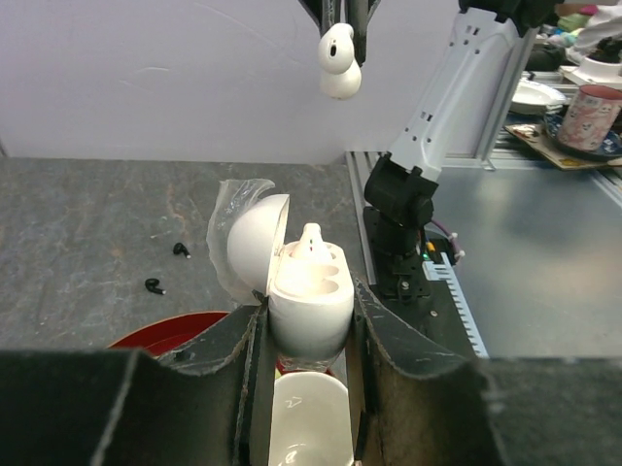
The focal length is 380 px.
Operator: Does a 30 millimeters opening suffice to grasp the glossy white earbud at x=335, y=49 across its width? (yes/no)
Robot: yes
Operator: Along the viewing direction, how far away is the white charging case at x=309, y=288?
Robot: 108 millimeters
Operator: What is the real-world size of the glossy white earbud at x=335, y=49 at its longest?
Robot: 18 millimeters
